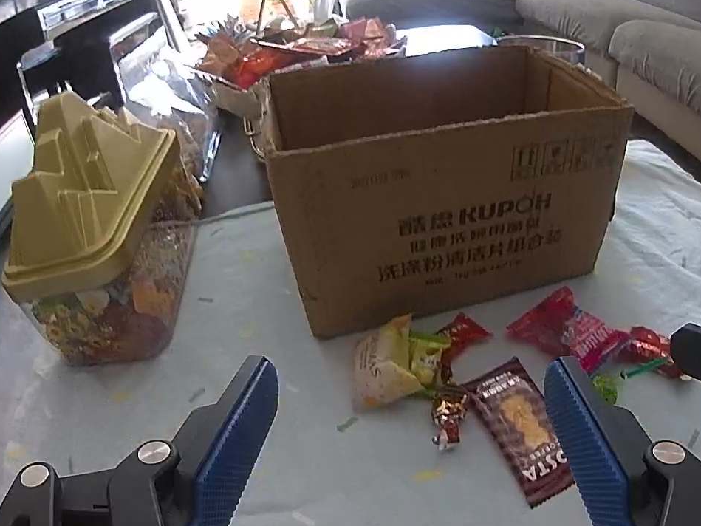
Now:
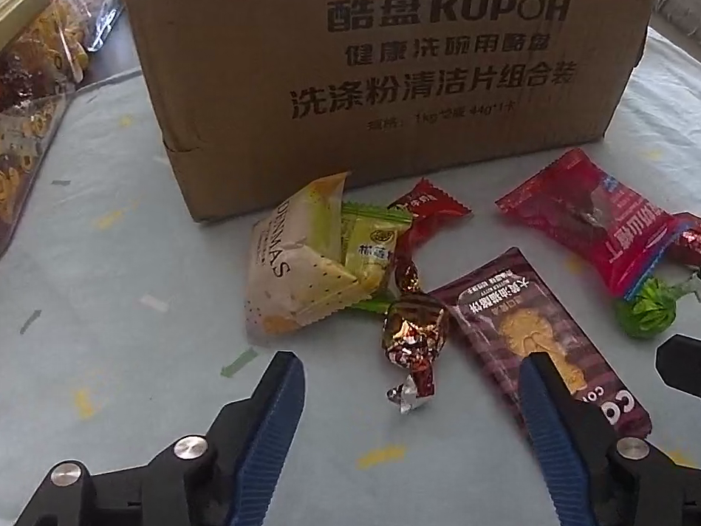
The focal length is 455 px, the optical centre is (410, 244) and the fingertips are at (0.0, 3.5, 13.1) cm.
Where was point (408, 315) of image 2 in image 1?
[445, 397]
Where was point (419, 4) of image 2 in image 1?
[452, 215]
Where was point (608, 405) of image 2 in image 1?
[549, 459]
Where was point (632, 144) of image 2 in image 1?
[617, 271]
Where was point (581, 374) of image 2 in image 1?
[546, 433]
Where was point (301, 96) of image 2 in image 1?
[384, 269]
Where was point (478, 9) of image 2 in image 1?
[489, 212]
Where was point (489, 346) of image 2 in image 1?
[492, 416]
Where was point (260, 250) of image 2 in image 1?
[362, 360]
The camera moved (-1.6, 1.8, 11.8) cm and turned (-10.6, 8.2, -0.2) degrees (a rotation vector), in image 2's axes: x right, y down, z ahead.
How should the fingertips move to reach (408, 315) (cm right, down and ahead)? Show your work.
In image 1: (445, 397)
Lens distortion: too large to triangulate
Depth ≈ 14.6 cm
Right of the camera = (x − centre x) × depth / focal length = (408 − 410) × 14.6 / 455 = -0.1 cm
Down from the camera = (y − centre y) × depth / focal length = (315 − 244) × 14.6 / 455 = 2.3 cm
From the fingertips = (right, down, depth) − fingertips = (-0.1, 2.3, 14.6) − (0.0, 3.5, 13.1) = (-0.1, -1.2, 1.5) cm
Between the fingers? no
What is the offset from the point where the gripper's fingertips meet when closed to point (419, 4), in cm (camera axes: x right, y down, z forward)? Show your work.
In image 1: (452, 215)
Lens distortion: too large to triangulate
Depth ≈ 14.4 cm
Right of the camera ≈ 0.3 cm
Down from the camera ≈ -8.4 cm
From the fingertips = (right, down, depth) − fingertips = (0.3, -8.4, 14.4) − (0.0, 3.5, 13.1) = (0.3, -11.9, 1.3) cm
Between the fingers? no
